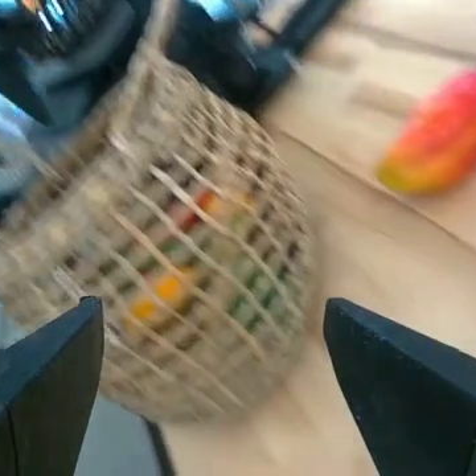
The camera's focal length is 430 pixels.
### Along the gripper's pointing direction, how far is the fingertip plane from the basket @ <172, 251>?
19.9 centimeters

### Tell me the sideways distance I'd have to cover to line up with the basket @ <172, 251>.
1.6 centimeters left

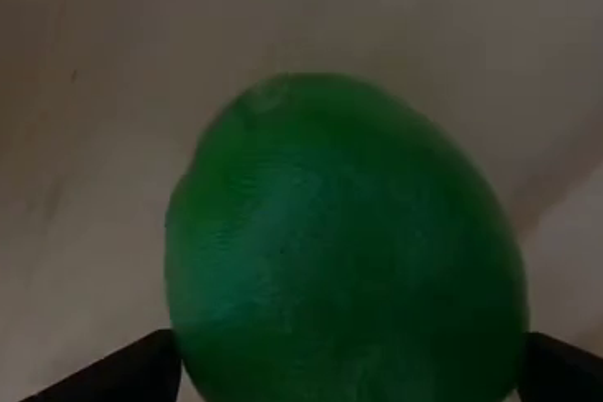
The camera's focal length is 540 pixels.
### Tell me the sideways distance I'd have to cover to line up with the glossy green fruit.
0.4 centimeters left

